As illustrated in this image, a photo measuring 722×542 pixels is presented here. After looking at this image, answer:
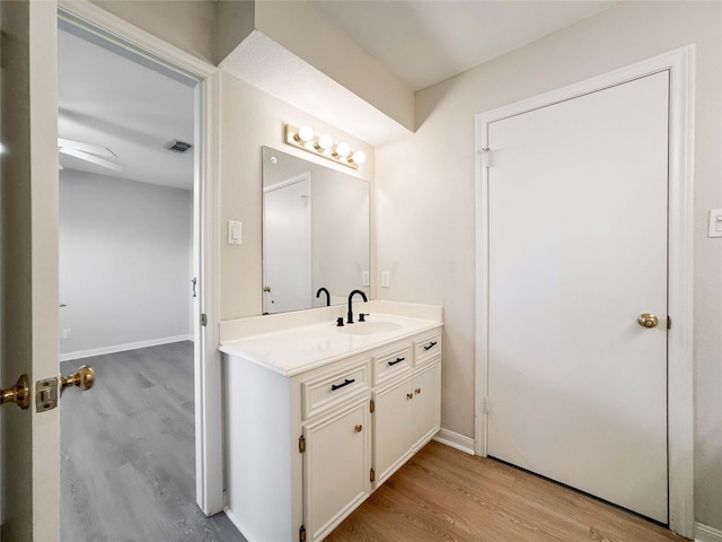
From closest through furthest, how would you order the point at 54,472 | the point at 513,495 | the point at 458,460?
1. the point at 54,472
2. the point at 513,495
3. the point at 458,460

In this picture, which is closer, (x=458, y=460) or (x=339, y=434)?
(x=339, y=434)

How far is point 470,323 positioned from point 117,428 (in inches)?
104

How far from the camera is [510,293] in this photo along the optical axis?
1.78 metres

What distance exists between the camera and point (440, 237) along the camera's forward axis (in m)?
2.06

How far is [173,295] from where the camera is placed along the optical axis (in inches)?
187

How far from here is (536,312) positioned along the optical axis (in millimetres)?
1699

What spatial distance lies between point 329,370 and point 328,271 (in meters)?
0.96

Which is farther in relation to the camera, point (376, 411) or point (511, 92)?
point (511, 92)

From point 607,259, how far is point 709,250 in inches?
13.1

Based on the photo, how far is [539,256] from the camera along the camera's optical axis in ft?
5.52

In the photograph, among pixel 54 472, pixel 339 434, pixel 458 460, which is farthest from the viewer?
pixel 458 460

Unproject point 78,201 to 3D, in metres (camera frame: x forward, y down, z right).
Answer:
(3.89, -0.89, -3.61)

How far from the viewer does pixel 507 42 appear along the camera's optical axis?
172 cm

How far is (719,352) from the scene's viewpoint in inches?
49.7

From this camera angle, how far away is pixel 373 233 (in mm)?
2412

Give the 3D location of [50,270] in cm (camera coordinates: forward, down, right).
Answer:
(56, 0, -58)

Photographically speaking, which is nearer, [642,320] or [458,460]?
[642,320]

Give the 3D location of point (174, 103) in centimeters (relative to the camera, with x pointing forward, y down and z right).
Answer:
(231, -127, -141)

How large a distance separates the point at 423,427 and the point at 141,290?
4.47 m

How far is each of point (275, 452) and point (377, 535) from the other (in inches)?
24.6

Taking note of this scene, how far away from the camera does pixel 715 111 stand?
1262 millimetres

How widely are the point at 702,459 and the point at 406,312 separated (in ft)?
5.06
